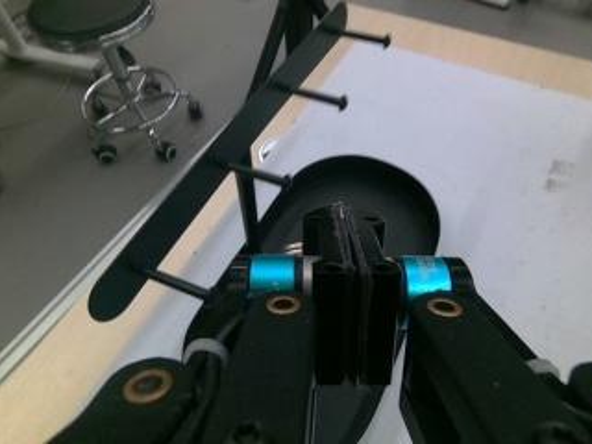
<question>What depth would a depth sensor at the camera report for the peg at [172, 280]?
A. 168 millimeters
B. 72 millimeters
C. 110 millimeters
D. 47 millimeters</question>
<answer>A</answer>
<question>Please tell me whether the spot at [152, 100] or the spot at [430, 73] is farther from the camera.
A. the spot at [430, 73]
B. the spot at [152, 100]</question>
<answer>B</answer>
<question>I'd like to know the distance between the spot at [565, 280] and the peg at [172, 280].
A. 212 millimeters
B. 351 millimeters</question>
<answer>B</answer>
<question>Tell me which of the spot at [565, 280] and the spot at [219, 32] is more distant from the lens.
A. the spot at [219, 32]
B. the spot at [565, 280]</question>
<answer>A</answer>
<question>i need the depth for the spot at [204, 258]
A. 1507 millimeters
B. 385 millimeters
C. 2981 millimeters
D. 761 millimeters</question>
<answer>B</answer>
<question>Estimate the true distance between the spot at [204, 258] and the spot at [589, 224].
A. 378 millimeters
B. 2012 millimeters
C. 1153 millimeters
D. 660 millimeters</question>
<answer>A</answer>
